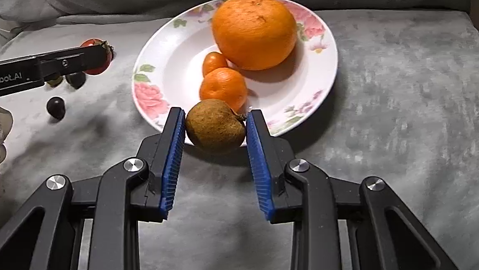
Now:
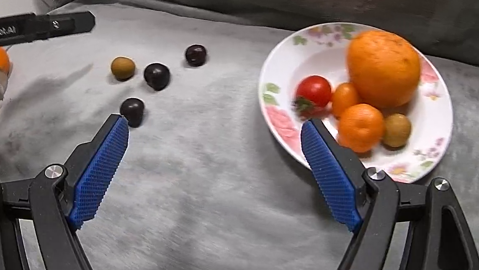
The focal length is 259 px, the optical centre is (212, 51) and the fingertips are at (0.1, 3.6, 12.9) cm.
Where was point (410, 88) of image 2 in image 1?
[278, 45]
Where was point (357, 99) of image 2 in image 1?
[224, 65]
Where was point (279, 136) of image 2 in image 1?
[140, 106]
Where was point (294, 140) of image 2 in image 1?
[156, 108]
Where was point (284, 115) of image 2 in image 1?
[154, 90]
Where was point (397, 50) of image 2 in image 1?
[252, 10]
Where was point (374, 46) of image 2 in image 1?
[227, 12]
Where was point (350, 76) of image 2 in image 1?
[218, 45]
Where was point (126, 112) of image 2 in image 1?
[52, 109]
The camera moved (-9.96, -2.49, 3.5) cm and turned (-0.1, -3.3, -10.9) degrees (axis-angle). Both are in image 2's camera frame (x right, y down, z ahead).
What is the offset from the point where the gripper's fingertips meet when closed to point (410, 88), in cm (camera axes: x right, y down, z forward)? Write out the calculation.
Same point in image 1: (278, 45)
Lens distortion: too large to triangulate
Depth by eye ≈ 16.1 cm
Right of the camera ≈ 15.9 cm
Down from the camera ≈ 3.0 cm
From the fingertips = (right, down, depth) - fingertips = (15.9, 3.0, 16.1) - (0.1, 3.6, 12.9) = (15.8, -0.6, 3.2) cm
Is that point where the fingertips would close? no
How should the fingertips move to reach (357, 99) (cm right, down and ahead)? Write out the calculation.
Same point in image 1: (224, 65)
Lens distortion: too large to triangulate
Depth by eye ≈ 18.8 cm
Right of the camera ≈ 12.1 cm
Down from the camera ≈ 4.0 cm
From the fingertips = (right, down, depth) - fingertips = (12.1, 4.0, 18.8) - (0.1, 3.6, 12.9) = (12.0, 0.4, 5.9) cm
Is that point where the fingertips would close? no
